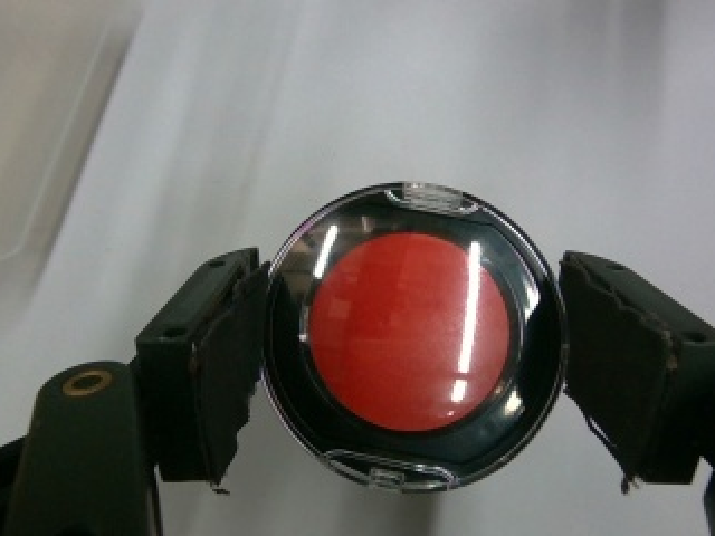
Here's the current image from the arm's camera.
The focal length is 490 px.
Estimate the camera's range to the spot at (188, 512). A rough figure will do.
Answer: 14 centimeters
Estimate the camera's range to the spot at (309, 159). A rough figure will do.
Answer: 18 centimeters
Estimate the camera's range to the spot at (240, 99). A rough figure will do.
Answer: 19 centimeters
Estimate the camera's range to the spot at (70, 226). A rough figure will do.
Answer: 18 centimeters
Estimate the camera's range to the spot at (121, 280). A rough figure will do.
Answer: 17 centimeters
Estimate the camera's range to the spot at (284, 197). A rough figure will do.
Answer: 18 centimeters
